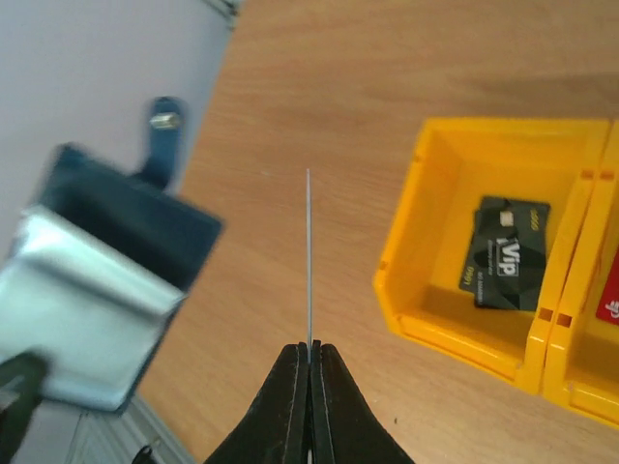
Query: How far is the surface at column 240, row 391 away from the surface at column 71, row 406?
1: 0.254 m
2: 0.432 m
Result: 1
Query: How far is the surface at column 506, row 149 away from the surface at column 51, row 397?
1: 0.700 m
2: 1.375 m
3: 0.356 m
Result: 3
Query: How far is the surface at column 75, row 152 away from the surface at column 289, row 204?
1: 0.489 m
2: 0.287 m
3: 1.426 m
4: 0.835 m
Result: 2
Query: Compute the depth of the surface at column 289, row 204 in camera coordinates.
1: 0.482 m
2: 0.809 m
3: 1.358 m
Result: 1
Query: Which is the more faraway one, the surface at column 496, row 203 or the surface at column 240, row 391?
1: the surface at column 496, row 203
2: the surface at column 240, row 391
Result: 2
